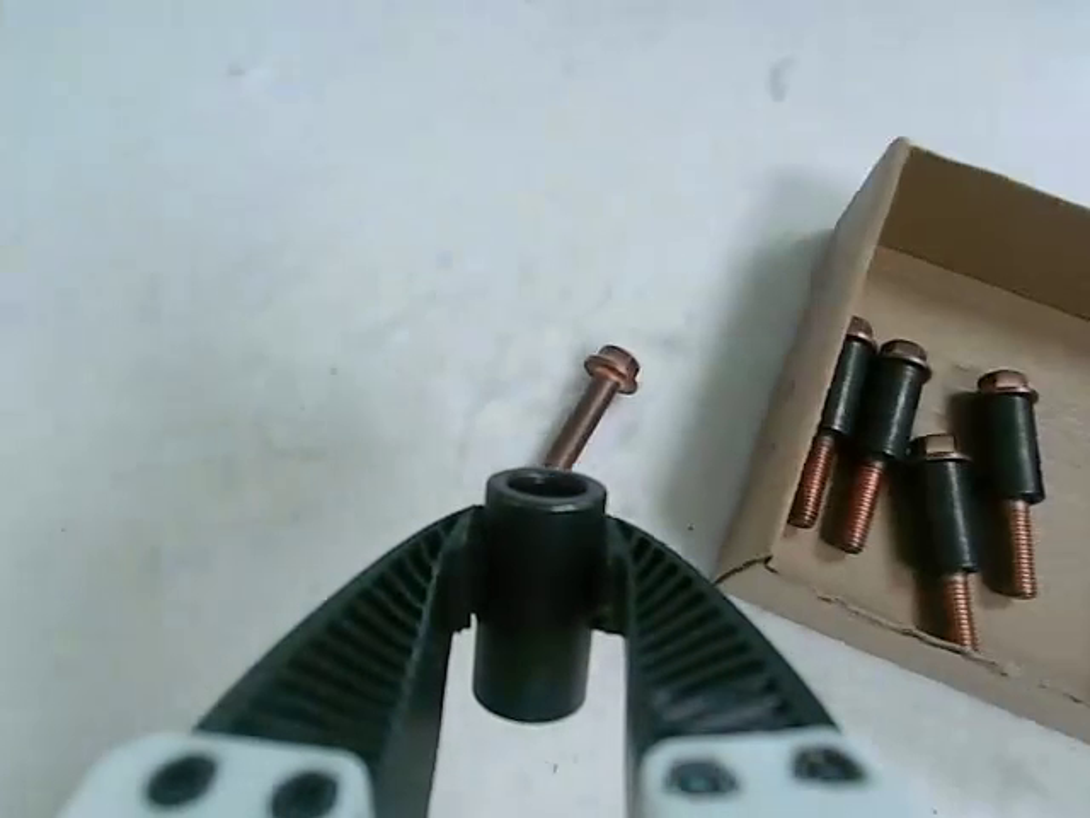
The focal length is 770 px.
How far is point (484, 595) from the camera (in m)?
0.128
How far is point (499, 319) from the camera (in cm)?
27.4
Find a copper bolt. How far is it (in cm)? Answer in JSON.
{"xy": [585, 411], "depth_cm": 25.2}
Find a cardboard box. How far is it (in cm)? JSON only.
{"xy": [816, 367], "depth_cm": 22.9}
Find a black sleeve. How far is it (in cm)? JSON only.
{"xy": [537, 588], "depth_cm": 12.4}
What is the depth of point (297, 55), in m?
0.308
